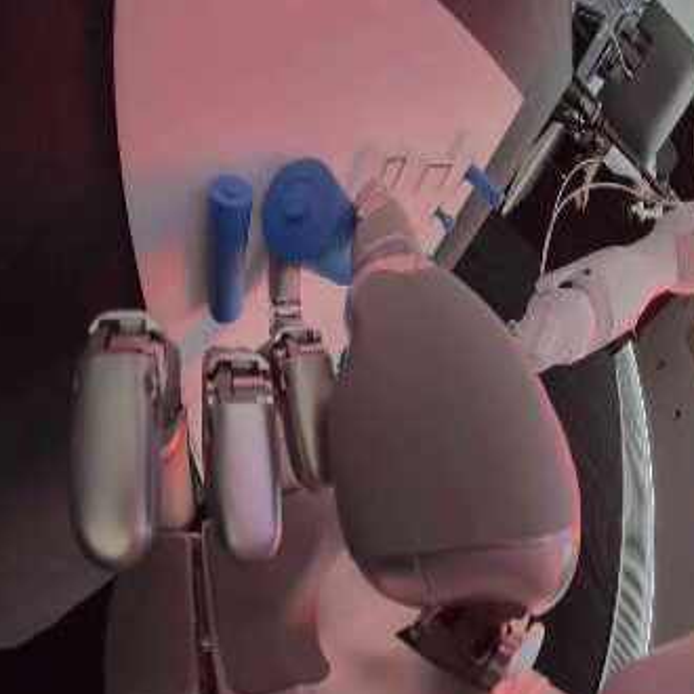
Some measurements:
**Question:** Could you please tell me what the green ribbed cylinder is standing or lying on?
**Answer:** It's blue, not green, and it's on a pale, pink-lit surface.

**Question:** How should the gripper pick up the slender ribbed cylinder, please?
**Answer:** Grip it gently around its sides.

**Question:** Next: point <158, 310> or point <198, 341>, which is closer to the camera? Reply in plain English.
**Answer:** It's point <158, 310>.

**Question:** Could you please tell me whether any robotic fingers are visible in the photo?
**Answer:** Yes, several are visible.

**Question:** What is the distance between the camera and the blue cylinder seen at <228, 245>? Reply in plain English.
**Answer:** I'd say 3.4 inches.

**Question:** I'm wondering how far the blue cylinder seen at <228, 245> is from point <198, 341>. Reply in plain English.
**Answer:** Around 2.5 inches.

